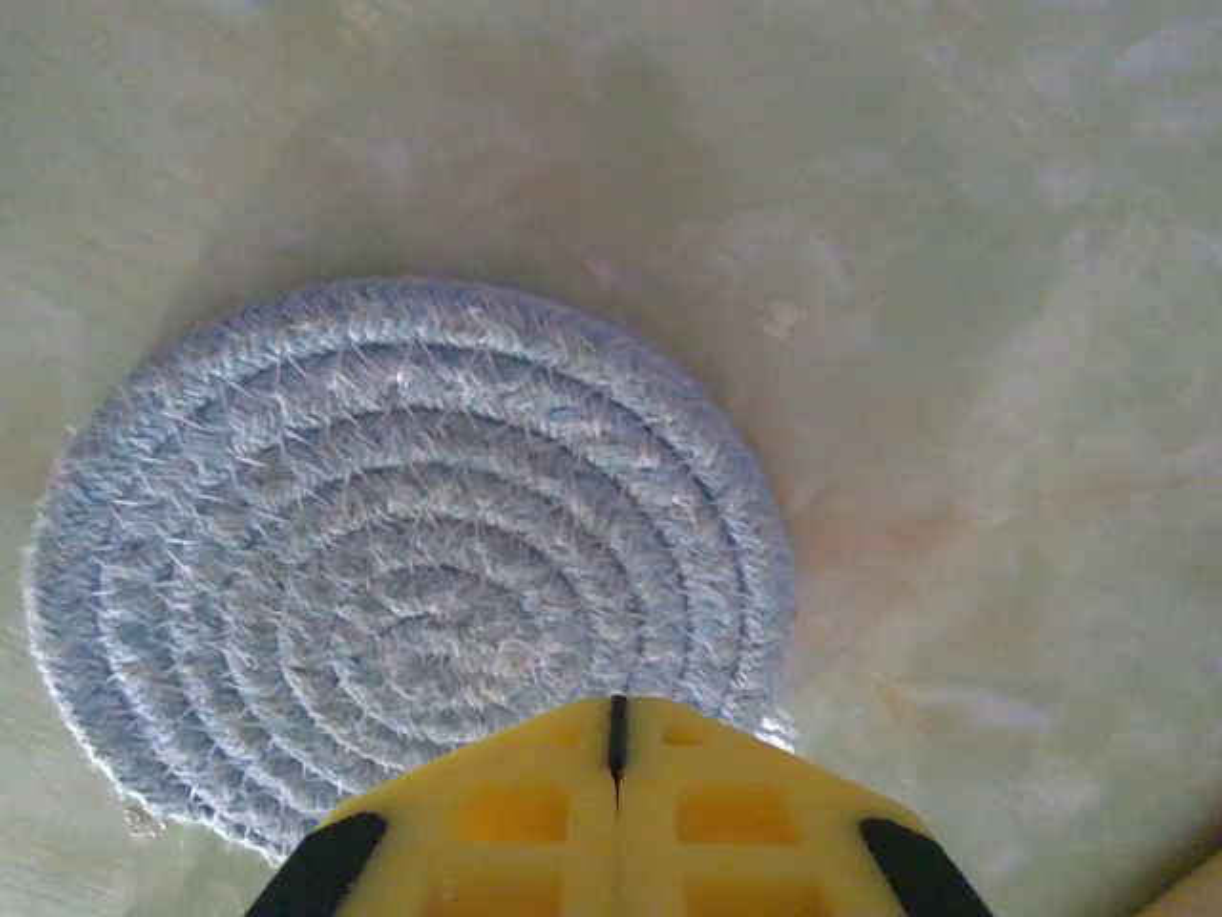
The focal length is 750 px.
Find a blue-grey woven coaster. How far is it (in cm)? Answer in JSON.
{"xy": [388, 520], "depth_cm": 10.6}
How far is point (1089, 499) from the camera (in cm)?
11.7
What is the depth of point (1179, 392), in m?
0.11
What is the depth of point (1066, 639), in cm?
12.7
